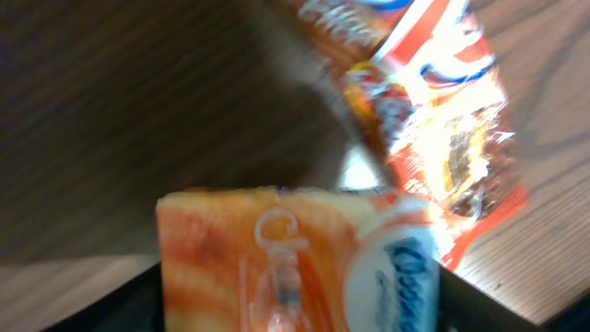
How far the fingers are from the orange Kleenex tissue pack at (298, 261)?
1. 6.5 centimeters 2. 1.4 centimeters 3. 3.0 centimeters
3.
